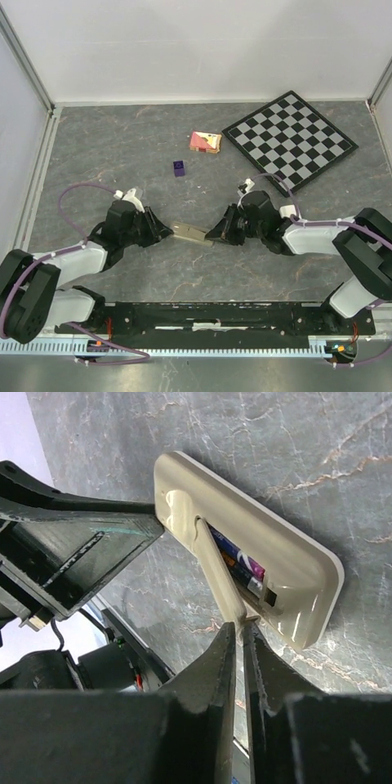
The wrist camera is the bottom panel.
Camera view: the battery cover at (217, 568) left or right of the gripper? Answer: Left.
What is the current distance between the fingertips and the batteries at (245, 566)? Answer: 1.2 in.
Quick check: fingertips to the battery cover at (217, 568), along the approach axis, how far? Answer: 1.1 in.
